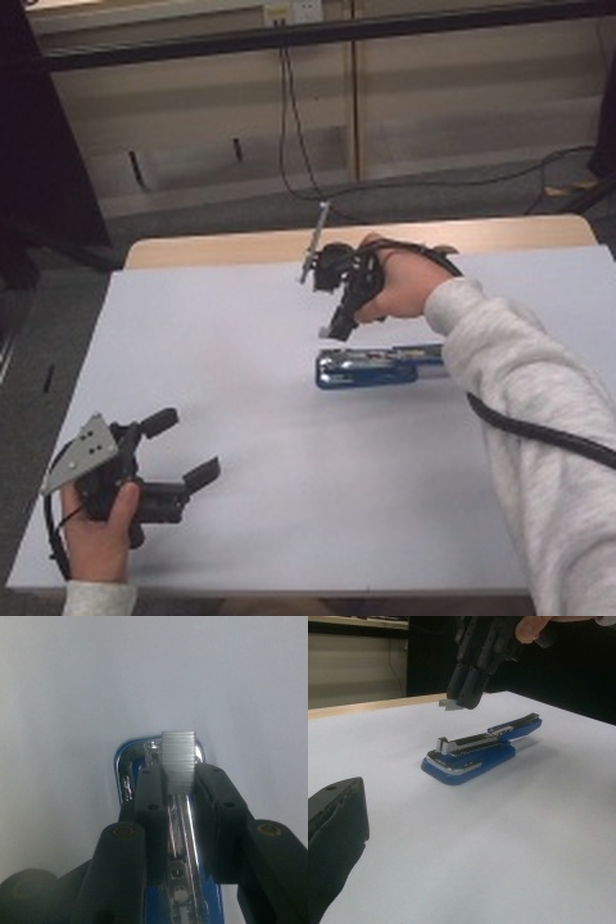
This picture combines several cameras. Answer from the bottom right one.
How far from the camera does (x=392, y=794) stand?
270mm

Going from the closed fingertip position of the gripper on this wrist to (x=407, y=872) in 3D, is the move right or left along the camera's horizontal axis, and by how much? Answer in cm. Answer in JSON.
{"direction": "left", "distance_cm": 5.0}

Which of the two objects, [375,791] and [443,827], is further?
[375,791]

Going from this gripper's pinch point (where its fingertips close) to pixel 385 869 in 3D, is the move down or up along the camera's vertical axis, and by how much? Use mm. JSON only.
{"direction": "down", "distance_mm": 62}

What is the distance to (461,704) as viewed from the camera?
0.981 feet

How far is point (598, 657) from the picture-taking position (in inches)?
30.46

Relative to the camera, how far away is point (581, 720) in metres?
0.59

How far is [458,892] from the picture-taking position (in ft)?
0.61

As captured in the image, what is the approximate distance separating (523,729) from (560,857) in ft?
0.71

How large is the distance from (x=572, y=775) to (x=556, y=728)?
0.606 feet

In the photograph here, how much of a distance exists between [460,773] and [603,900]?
17.2 centimetres

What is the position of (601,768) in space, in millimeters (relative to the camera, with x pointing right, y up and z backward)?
(201, 3, -396)

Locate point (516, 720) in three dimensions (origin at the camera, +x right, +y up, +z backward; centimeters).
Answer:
(8.1, 7.3, -41.2)

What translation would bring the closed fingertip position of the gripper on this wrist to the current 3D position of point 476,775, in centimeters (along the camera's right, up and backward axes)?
(0.5, 0.1, -20.8)

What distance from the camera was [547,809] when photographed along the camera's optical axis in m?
0.29

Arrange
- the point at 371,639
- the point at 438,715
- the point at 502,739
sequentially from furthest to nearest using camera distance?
1. the point at 371,639
2. the point at 438,715
3. the point at 502,739

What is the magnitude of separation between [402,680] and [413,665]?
0.29 metres

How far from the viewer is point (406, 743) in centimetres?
37.2

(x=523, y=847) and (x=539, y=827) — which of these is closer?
(x=523, y=847)

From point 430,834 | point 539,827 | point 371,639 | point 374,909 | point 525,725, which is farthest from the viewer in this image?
point 371,639

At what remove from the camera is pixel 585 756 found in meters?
0.42

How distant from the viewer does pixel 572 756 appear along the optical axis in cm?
41.7

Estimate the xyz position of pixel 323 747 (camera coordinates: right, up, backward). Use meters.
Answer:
(-0.163, 0.027, -0.331)

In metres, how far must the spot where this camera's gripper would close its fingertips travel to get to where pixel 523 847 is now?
0.14

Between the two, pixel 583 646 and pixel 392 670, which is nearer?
pixel 583 646

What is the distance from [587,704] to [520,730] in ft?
1.77

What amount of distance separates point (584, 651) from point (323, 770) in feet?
2.58
